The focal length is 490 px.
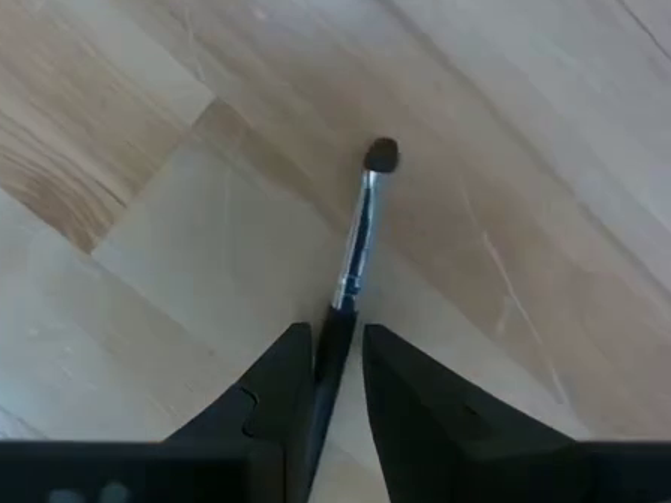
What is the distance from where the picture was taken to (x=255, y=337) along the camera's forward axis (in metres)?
0.108

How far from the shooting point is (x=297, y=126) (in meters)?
0.098

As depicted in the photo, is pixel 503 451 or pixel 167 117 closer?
pixel 503 451

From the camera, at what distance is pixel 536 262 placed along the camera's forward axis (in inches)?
4.36

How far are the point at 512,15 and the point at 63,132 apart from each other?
91mm

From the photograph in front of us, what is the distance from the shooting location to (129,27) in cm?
9.0

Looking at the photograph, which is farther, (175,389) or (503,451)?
(175,389)

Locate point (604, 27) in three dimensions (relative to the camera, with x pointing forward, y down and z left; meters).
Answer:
(0.100, -0.043, -0.052)

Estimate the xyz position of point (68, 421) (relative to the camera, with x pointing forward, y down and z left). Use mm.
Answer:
(108, 40, 63)

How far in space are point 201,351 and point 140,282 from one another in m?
0.021

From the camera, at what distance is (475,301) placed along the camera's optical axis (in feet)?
0.366

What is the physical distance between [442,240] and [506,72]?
0.035m

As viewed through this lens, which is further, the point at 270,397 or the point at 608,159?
the point at 608,159

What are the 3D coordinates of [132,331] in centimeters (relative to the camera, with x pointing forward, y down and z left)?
(10.5, 1.8, 4.5)

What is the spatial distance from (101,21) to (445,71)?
0.067 m

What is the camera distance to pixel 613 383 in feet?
0.396

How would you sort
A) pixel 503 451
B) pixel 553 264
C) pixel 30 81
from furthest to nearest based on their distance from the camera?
pixel 553 264
pixel 30 81
pixel 503 451

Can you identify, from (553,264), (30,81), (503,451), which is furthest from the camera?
(553,264)

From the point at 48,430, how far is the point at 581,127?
0.136 m

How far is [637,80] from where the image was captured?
10.3cm

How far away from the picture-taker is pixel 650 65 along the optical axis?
103mm

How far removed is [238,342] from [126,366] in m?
0.026

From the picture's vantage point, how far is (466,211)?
0.106m
